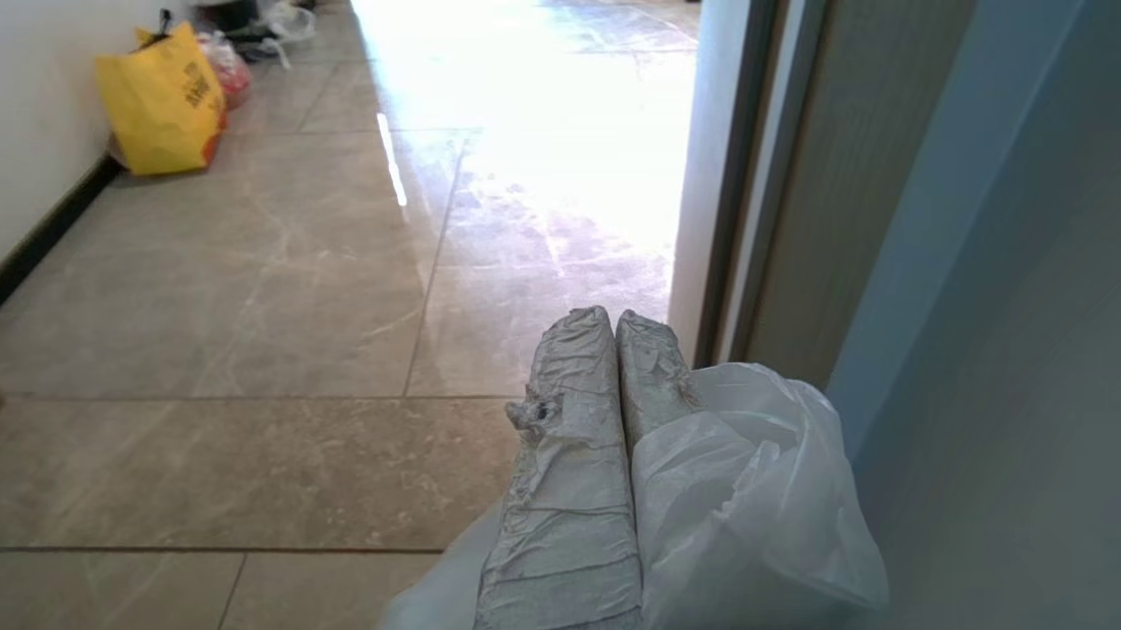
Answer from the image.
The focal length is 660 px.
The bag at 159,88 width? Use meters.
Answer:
0.25 meters
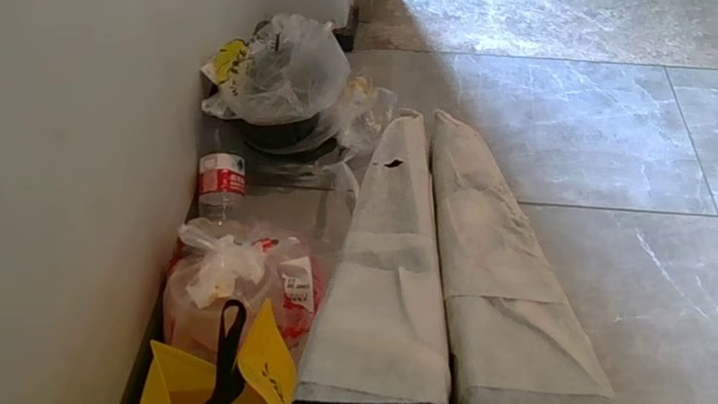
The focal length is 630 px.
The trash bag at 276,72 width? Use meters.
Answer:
0.21 meters
